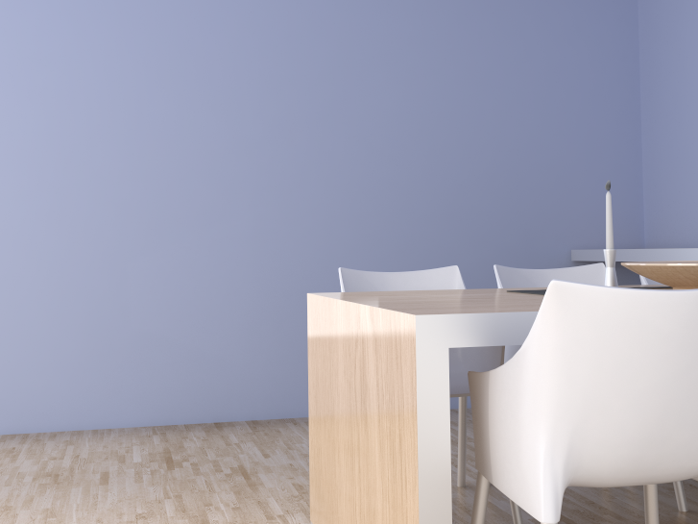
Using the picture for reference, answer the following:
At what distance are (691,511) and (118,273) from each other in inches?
106

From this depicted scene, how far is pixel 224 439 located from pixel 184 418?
0.43 metres

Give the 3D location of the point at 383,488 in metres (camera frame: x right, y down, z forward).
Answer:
(0.08, 0.50, 1.92)

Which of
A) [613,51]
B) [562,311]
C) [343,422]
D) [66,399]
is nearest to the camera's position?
[562,311]

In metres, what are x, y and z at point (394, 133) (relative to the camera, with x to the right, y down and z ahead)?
(0.24, -0.69, 4.52)

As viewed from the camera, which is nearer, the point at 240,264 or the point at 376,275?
the point at 376,275

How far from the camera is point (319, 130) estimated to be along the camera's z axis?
174 inches

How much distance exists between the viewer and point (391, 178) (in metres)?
4.52

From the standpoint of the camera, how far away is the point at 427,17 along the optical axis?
4567 mm

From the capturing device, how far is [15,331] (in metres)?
4.04

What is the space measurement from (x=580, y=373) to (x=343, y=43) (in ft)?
10.7

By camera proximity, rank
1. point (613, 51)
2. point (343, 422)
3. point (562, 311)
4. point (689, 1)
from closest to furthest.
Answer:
point (562, 311), point (343, 422), point (689, 1), point (613, 51)

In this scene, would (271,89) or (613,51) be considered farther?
(613,51)

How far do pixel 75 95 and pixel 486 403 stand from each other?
3.05 m

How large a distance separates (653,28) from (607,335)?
12.4 ft

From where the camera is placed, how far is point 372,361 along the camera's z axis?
78.3 inches

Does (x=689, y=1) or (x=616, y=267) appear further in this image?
(x=616, y=267)

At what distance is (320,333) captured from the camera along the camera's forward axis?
250 centimetres

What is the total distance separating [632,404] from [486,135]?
3284 mm

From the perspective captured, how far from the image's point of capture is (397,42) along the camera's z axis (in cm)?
452

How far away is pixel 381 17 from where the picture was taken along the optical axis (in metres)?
4.50

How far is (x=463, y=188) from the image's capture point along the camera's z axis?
4626mm

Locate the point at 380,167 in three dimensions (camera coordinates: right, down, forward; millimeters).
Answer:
(167, -499, 4504)
